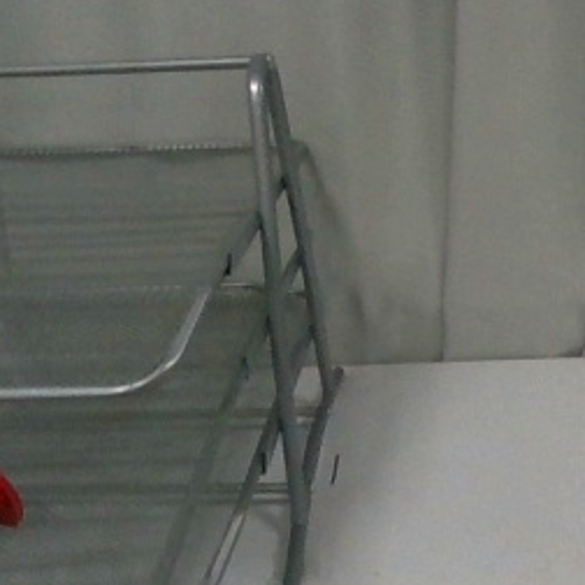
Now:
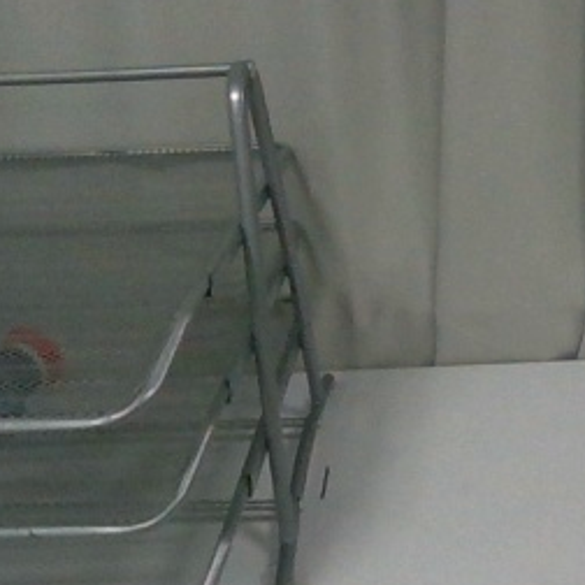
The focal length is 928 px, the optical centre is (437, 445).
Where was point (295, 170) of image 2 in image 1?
[311, 167]
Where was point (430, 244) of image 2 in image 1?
[440, 240]
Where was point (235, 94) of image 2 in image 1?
[255, 85]
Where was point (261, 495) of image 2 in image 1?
[273, 477]
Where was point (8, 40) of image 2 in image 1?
[34, 37]
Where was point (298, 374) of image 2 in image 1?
[309, 368]
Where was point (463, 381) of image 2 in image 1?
[470, 375]
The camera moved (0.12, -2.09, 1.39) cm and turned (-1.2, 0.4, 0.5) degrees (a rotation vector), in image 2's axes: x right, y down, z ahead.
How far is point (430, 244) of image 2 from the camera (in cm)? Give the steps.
Same point in image 1: (440, 240)
Lens distortion: small
Corrected for the turn = (440, 240) rotated by (1.2, -0.4, -0.5) degrees = (432, 220)
Parallax in y = 220 - 244 = -24 px
Pixels from centre = 220 - 445 = -225 px
Depth = (focal length * move down - pixels from centre * move ahead) / parallax = (928 * (-2.09) - (-225) * 1.39) / (-24) = (-1939.52 - (-312.75)) / (-24) = -1626.77 / (-24) = 67.8 cm
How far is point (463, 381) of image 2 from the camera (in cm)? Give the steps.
Same point in image 1: (470, 375)
Lens distortion: small
Corrected for the turn = (470, 375) rotated by (1.2, -0.4, -0.5) degrees = (463, 355)
Parallax in y = 355 - 381 = -26 px
Pixels from centre = 355 - 445 = -90 px
Depth = (focal length * move down - pixels from centre * move ahead) / parallax = (928 * (-2.09) - (-90) * 1.39) / (-26) = (-1939.52 - (-125.1)) / (-26) = -1814.42 / (-26) = 69.8 cm
